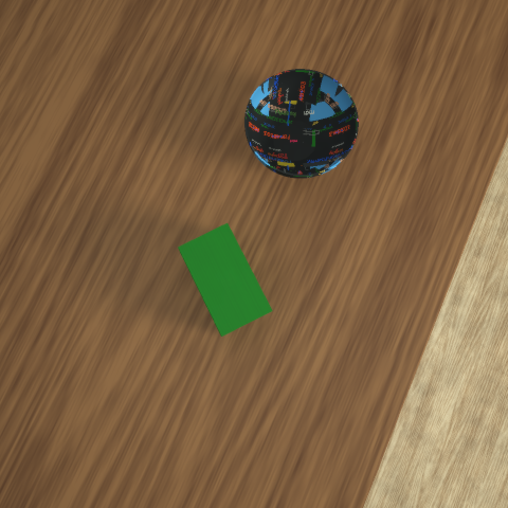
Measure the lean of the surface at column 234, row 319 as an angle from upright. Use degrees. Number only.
90
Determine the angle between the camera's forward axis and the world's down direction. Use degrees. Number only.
9
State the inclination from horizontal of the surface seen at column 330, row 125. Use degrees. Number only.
45
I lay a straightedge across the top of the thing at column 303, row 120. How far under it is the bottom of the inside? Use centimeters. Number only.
3.5
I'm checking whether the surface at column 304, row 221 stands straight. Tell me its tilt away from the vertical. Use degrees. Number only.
90
